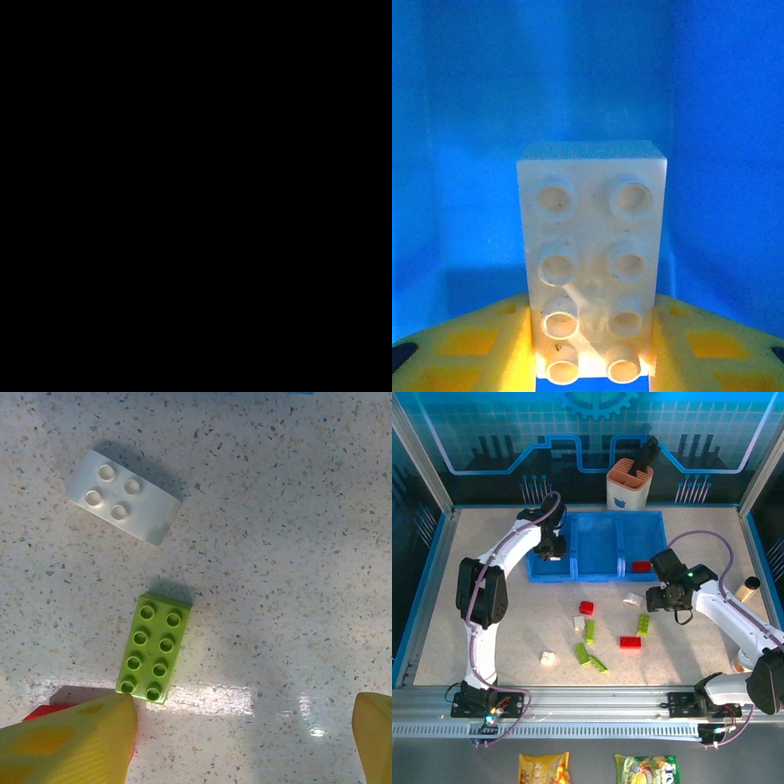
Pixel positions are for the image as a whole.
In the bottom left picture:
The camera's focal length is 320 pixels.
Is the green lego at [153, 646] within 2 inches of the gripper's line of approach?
nope

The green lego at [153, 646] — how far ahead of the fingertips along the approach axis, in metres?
Estimated 0.090 metres.

